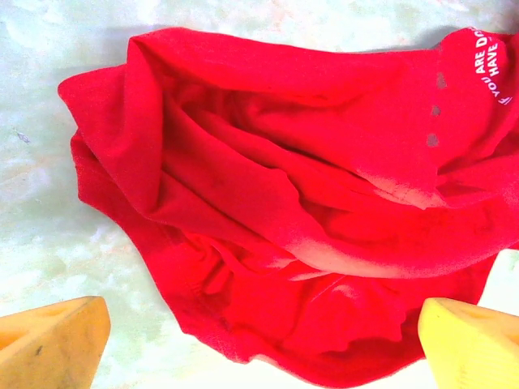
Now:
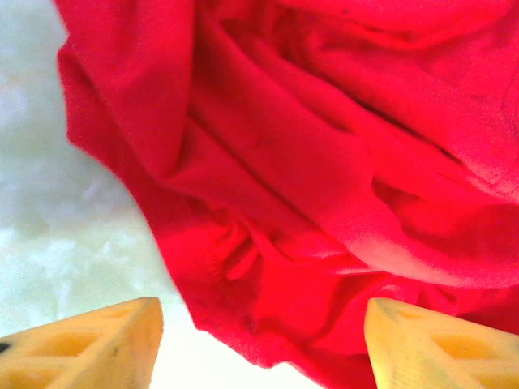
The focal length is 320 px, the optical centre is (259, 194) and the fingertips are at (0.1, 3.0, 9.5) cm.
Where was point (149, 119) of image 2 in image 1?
[136, 176]
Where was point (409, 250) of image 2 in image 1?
[335, 247]
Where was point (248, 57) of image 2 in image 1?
[200, 126]
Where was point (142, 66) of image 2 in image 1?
[128, 140]
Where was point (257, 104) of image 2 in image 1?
[210, 158]
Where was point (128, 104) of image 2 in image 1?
[120, 167]
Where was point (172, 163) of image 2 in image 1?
[153, 203]
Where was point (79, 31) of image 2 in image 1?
[85, 124]
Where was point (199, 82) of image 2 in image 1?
[169, 147]
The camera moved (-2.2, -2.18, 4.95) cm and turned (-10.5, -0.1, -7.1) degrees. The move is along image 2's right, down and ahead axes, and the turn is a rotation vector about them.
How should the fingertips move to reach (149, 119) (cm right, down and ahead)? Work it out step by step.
In image 1: (136, 176)
Lens distortion: small
Corrected for the turn = (136, 176) rotated by (10.5, 0.1, 7.1) degrees = (140, 100)
Parallax in y = 100 - 119 = -19 px
Pixels from centre = 100 - 194 = -94 px
Depth = (focal length * move down - pixels from centre * move ahead) / parallax = (320 * (-2.18) - (-94) * 4.95) / (-19) = (-697.6 - (-465.3)) / (-19) = -232.3 / (-19) = 12.2 cm
Right of the camera = (x - centre x) * depth / focal length = (149 - 259) * 12.2 / 320 = -4.2 cm
Down from the camera = (y - centre y) * depth / focal length = (119 - 194) * 12.2 / 320 = -2.9 cm
Offset = (right, down, depth) - fingertips = (-4.2, -2.9, 12.2) - (0.1, 3.0, 9.5) = (-4.3, -5.9, 2.7) cm
Is that point where the fingertips would close? no
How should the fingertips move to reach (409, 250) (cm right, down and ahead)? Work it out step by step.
In image 1: (335, 247)
Lens distortion: small
Corrected for the turn = (335, 247) rotated by (10.5, 0.1, 7.1) degrees = (331, 197)
Parallax in x = 331 - 409 = -78 px
Pixels from centre = 331 - 259 = 72 px
Depth = (focal length * move right - pixels from centre * move ahead) / parallax = (320 * (-2.2) - 72 * 4.95) / (-78) = (-704 - 356.4) / (-78) = -1060.4 / (-78) = 13.6 cm
Right of the camera = (x - centre x) * depth / focal length = (409 - 259) * 13.6 / 320 = 6.4 cm
Down from the camera = (y - centre y) * depth / focal length = (250 - 194) * 13.6 / 320 = 2.4 cm
Offset = (right, down, depth) - fingertips = (6.4, 2.4, 13.6) - (0.1, 3.0, 9.5) = (6.3, -0.6, 4.1) cm
Is that point where the fingertips would close? no
